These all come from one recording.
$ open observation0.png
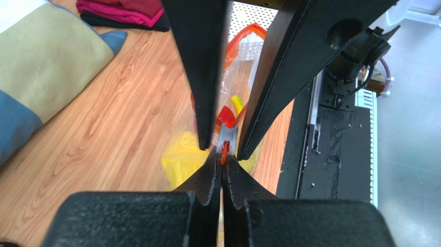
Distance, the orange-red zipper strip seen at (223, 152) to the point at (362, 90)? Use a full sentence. The distance separating the orange-red zipper strip seen at (223, 152) and the point at (362, 90) is roughly 47.1 cm.
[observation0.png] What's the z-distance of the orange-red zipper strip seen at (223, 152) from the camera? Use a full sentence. The z-distance from the camera to the orange-red zipper strip seen at (223, 152) is 13.1 cm.
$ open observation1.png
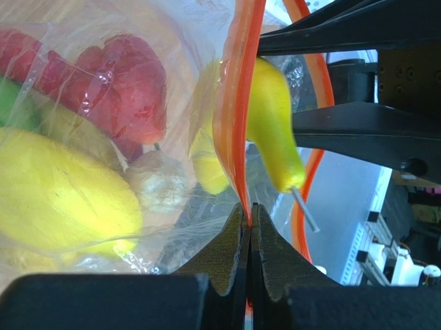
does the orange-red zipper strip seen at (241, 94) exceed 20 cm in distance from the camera No
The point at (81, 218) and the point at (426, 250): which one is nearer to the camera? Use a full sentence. Of the two, the point at (81, 218) and the point at (426, 250), the one nearest the camera is the point at (81, 218).
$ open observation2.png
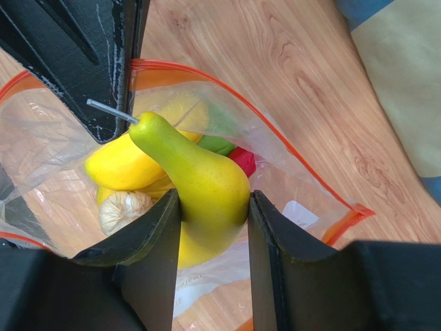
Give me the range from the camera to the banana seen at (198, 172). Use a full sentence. The banana seen at (198, 172) sits 12.1 cm from the camera.
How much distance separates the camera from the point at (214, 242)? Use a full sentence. The point at (214, 242) appears at a camera distance of 13.8 cm.
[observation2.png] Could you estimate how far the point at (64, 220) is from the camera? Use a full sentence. In camera coordinates, the point at (64, 220) has a depth of 33.8 cm.
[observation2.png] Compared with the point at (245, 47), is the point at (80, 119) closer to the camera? Yes
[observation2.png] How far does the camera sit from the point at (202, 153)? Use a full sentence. The point at (202, 153) lies at roughly 12.3 cm from the camera.
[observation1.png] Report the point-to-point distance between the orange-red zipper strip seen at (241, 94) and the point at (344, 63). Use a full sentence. From the orange-red zipper strip seen at (241, 94) to the point at (344, 63) it is 38.1 cm.
